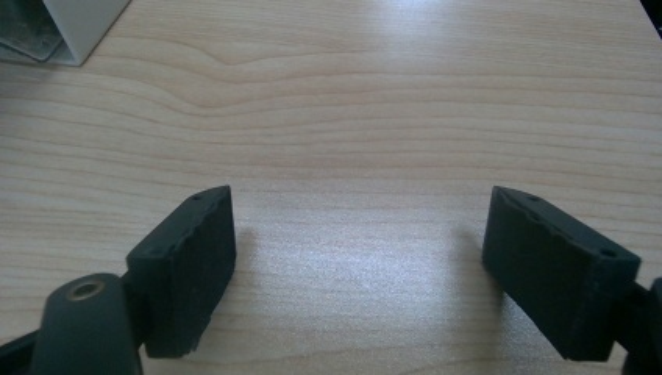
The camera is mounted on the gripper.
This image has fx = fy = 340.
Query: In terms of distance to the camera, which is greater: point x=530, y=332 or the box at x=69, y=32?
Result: the box at x=69, y=32
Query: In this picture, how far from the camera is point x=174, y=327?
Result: around 62 mm
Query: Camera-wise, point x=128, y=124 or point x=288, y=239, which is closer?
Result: point x=288, y=239
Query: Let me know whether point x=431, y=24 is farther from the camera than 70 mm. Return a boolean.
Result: true
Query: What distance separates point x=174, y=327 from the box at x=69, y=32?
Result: around 140 mm
